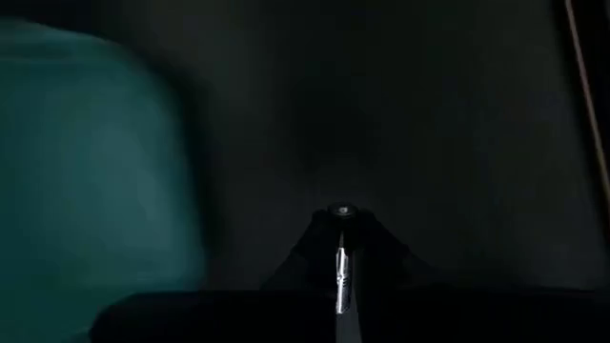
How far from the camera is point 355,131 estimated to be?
0.199 metres

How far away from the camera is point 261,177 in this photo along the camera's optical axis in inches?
8.03

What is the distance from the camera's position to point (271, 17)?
0.185 meters

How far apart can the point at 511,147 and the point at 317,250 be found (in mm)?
187

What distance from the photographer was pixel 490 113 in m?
0.199

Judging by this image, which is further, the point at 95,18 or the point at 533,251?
the point at 533,251

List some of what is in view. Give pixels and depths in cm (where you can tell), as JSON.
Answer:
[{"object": "slim silver battery", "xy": [340, 272]}, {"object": "teal tray", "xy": [91, 163], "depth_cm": 19.2}]

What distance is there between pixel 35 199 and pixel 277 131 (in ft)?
0.517

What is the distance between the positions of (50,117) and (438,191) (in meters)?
0.243

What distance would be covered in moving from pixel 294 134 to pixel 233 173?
47 mm

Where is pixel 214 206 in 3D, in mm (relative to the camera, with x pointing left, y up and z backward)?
(62, -22, -207)

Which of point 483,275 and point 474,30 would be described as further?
point 483,275

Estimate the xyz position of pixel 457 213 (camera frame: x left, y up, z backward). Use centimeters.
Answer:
(-10.2, -2.8, -21.1)

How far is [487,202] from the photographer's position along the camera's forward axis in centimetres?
21.0

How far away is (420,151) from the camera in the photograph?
0.203m

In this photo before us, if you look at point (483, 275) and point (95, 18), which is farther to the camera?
point (483, 275)

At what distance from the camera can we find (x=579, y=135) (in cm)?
20.2

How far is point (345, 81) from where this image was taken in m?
0.193
